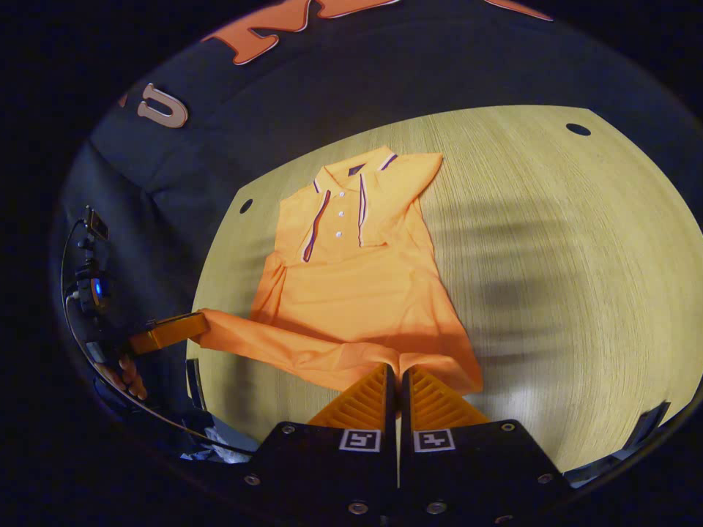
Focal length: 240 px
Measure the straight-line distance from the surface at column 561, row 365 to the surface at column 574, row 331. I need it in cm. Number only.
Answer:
3.9
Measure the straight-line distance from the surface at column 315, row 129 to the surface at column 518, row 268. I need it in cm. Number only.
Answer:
55.9
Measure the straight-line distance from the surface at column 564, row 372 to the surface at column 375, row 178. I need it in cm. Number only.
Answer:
38.8
